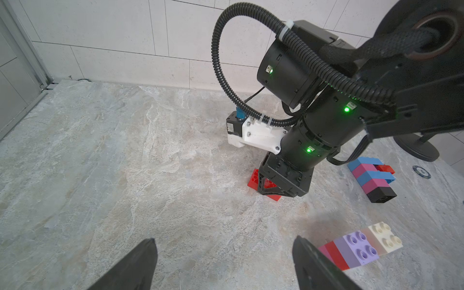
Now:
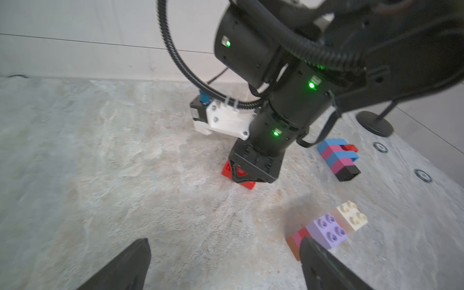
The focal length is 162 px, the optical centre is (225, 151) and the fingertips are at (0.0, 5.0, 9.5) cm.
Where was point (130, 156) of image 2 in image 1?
[169, 154]
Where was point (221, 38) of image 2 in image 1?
[266, 67]
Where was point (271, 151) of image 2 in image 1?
[302, 166]
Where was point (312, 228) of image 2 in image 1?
[341, 243]
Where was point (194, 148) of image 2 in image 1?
[225, 153]
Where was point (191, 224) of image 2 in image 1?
[219, 222]
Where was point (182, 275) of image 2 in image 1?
[210, 267]
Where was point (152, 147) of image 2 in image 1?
[188, 148]
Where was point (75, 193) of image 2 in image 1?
[125, 182]
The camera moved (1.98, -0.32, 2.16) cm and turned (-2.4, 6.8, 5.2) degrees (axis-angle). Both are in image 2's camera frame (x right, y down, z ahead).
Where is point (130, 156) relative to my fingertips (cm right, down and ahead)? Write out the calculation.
In image 1: (169, 154)
Lens distortion: small
With the camera's turn undone = (169, 154) rotated by (2.4, -6.8, -5.2) degrees = (147, 153)
Disparity in x = 147 - 130 = 17 px
Pixels from centre = 147 - 225 = -78 px
Depth = (focal length × move right - pixels from centre × move ahead) / disparity = (162 × 1.98 - (-78) × 2.16) / 17 = (320.76 - (-168.48)) / 17 = 489.24 / 17 = 28.8 cm
Right of the camera = (x - centre x) × depth / focal length = (130 - 225) × 28.8 / 162 = -16.9 cm
Down from the camera = (y - centre y) × depth / focal length = (156 - 151) × 28.8 / 162 = 0.9 cm
Offset = (right, down, depth) - fingertips = (-16.9, 0.9, 28.8) - (0.0, 5.0, 9.5) = (-16.9, -4.1, 19.3) cm
If I closed now, would that point be between the fingertips? no
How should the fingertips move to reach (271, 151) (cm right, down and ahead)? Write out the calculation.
In image 1: (302, 166)
Lens distortion: small
With the camera's turn undone = (302, 166) rotated by (2.4, -6.8, -5.2) degrees = (280, 153)
Disparity in x = 280 - 271 = 9 px, too small to triangulate
Depth by eye ≈ 22.1 cm
Right of the camera = (x - centre x) × depth / focal length = (271 - 225) × 22.1 / 162 = 6.3 cm
Down from the camera = (y - centre y) × depth / focal length = (151 - 151) × 22.1 / 162 = 0.0 cm
Offset = (right, down, depth) - fingertips = (6.3, 0.0, 22.1) - (0.0, 5.0, 9.5) = (6.3, -5.0, 12.6) cm
If I closed now, would that point be between the fingertips? no
